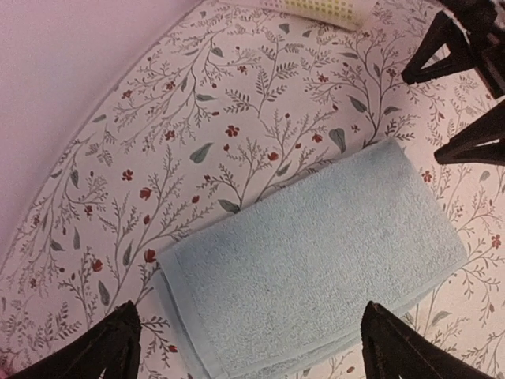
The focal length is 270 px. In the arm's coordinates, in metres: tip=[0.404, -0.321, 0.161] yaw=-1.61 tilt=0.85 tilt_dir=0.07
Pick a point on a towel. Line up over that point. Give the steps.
Towel: at (267, 290)
Spot straight below the gripper: (270, 305)
Error right in the image ≈ -0.004 m
Error up in the image ≈ 0.016 m
Image right, in the arm's axes = (cos(yaw), sin(yaw)) = (cos(-1.61), sin(-1.61)) = (-0.039, -0.999)
Image up, in the arm's axes = (-sin(yaw), cos(yaw)) = (0.999, -0.039)
Move = error right * image right + error up * image up = -0.004 * (-0.039, -0.999) + 0.016 * (0.999, -0.039) = (0.016, 0.003) m
Goal = tip + move = (0.404, -0.321) + (0.016, 0.003) = (0.420, -0.318) m
Length of the move = sqrt(0.016^2 + 0.003^2) = 0.016 m
Lined up to begin with (within 0.02 m)? 0.016 < 0.02, so yes
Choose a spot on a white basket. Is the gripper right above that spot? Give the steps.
White basket: at (344, 13)
Spot straight below the gripper: (270, 305)
Error right in the image ≈ 0.126 m
Error up in the image ≈ 0.375 m
Image right, in the arm's axes = (cos(yaw), sin(yaw)) = (cos(-1.61), sin(-1.61)) = (-0.039, -0.999)
Image up, in the arm's axes = (-sin(yaw), cos(yaw)) = (0.999, -0.039)
Move = error right * image right + error up * image up = 0.126 * (-0.039, -0.999) + 0.375 * (0.999, -0.039) = (0.370, -0.140) m
Goal = tip + move = (0.404, -0.321) + (0.370, -0.140) = (0.774, -0.461) m
Length of the move = sqrt(0.370^2 + (-0.140)^2) = 0.396 m
Lined up (within 0.02 m)? 0.396 >= 0.02, so no
